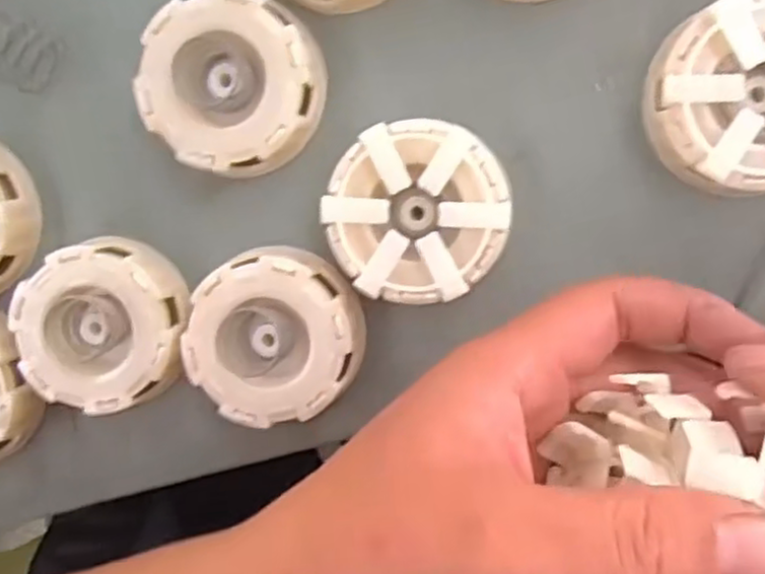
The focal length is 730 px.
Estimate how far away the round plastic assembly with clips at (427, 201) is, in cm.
25.0
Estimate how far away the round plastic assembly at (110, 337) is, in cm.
26.9
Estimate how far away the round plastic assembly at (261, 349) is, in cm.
26.3
